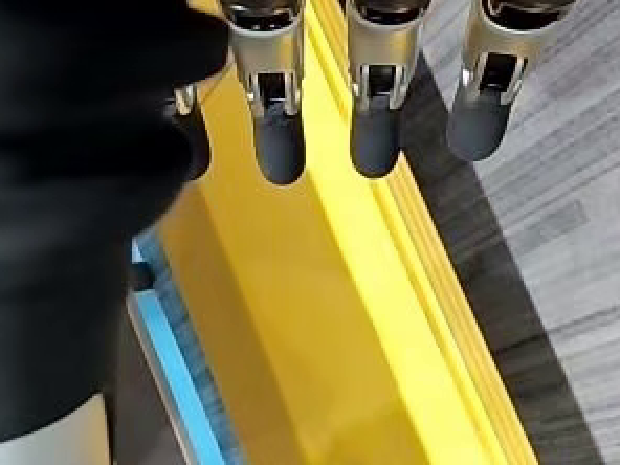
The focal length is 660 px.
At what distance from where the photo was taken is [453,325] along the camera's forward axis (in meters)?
0.555

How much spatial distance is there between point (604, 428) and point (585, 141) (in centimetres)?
30.0

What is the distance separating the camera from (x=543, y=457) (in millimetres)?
724

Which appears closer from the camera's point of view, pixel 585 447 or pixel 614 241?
pixel 614 241

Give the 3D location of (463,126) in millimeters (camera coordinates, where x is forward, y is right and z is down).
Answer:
(175, 41, -28)

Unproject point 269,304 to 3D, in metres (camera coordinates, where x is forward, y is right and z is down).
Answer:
(0.753, -0.047, 0.084)

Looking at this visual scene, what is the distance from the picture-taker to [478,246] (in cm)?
74.0

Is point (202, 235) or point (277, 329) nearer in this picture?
point (277, 329)

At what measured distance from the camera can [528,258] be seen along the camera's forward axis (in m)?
0.695

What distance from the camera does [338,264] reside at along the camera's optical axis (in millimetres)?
641

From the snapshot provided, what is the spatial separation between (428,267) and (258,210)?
0.238m

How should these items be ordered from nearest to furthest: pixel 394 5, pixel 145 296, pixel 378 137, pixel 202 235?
pixel 394 5
pixel 378 137
pixel 202 235
pixel 145 296

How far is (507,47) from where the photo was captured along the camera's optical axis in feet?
0.457

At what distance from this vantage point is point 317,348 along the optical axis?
699 mm

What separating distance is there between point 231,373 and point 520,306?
38.0 centimetres

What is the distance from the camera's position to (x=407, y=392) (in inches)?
23.62

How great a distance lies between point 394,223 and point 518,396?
1.013ft

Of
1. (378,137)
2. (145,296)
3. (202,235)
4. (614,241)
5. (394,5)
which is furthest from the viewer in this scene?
(145,296)

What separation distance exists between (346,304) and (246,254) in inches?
6.84

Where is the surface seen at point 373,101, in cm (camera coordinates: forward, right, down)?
(17.6, 1.7, -3.5)

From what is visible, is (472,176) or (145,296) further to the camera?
(145,296)

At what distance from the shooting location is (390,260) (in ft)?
1.899

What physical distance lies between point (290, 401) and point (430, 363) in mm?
247
